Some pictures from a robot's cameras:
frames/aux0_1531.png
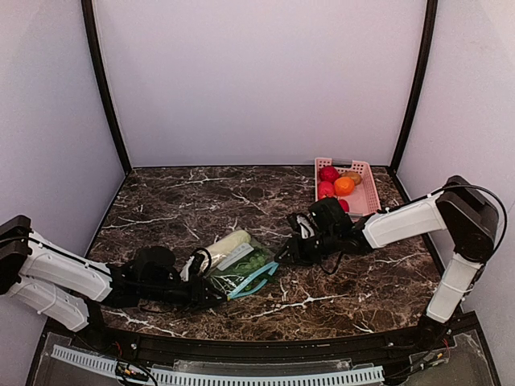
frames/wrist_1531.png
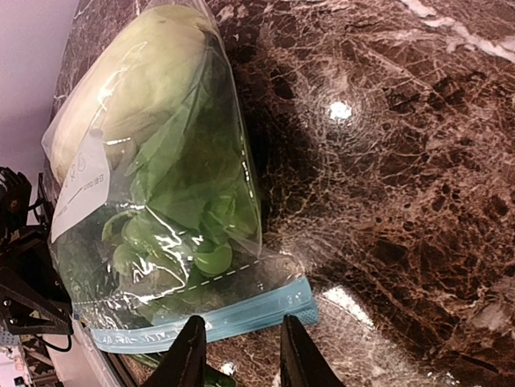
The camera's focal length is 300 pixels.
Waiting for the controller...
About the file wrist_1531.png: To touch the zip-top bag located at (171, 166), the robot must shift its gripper 3 cm left, 4 cm up and 4 cm forward.
